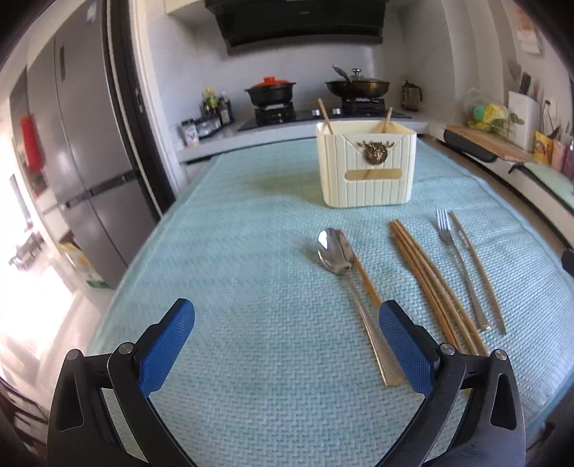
Looking through the camera, the spot at (263, 60) is about 96.9 cm away.
From the viewpoint of this photo, the spot at (356, 197) is 34.4 cm away.
The distance separating the spot at (130, 200) and the spot at (193, 416) is roughly 98.7 cm.
The camera depth at the spot at (282, 341) is 19.5 cm.
The depth of the spot at (313, 337) is 19.4 cm.
Straight-line distance, the spot at (263, 60) to the spot at (356, 197): 116.4 cm.
